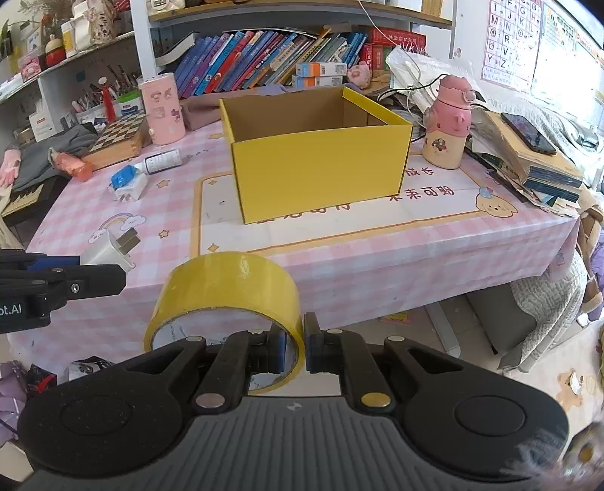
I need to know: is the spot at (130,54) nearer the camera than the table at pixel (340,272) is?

Nope.

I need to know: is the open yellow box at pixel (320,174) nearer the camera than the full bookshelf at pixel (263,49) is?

Yep.

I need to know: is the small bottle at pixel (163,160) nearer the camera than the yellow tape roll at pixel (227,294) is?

Nope.

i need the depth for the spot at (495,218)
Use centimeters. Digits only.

37.7

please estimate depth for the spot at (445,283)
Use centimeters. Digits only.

42.1

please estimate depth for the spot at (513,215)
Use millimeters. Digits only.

383

